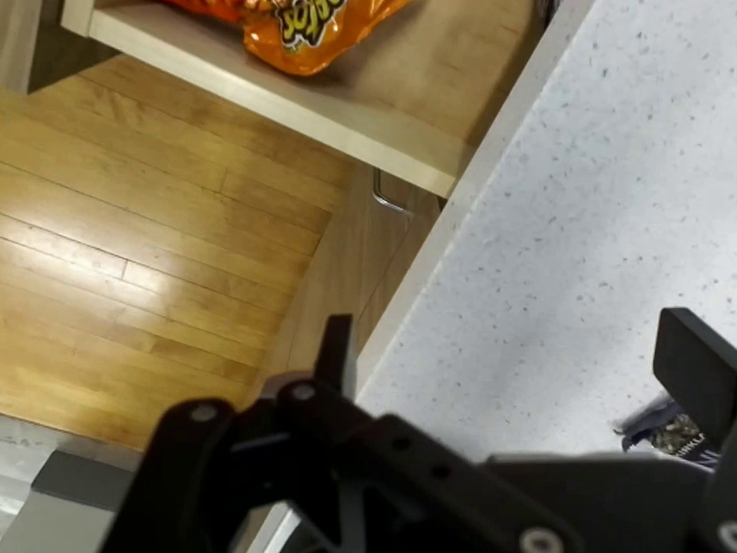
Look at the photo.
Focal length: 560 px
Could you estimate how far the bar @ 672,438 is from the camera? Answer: The depth is 28.4 cm.
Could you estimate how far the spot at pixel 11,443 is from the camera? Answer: The depth is 158.2 cm.
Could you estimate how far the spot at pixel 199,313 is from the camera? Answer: The depth is 134.2 cm.
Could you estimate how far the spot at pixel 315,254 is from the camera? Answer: The depth is 120.7 cm.
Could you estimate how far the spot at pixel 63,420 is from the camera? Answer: The depth is 152.7 cm.
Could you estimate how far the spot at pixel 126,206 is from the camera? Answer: The depth is 121.9 cm.
